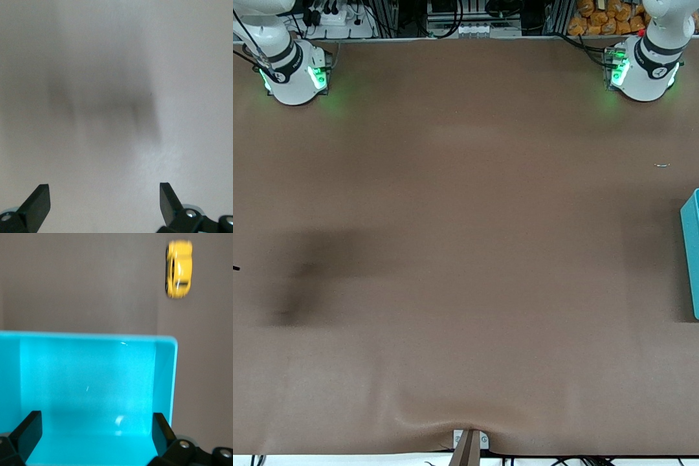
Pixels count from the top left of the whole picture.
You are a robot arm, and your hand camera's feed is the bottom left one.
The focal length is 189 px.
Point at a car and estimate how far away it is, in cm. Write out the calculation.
Location: (179, 269)
Edges: (165, 268), (192, 269)
Apparent size = √((192 − 165)² + (269 − 268)²) = 27 px
Physical size ≈ 5.3 cm
Distance = focal length × physical size ÷ apparent size = 189 × 5.3 ÷ 27 = 37.1 cm
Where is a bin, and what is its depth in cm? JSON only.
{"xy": [81, 378], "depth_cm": 42.0}
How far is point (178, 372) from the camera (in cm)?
41.9
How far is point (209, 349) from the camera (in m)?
0.414
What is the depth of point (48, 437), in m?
0.423
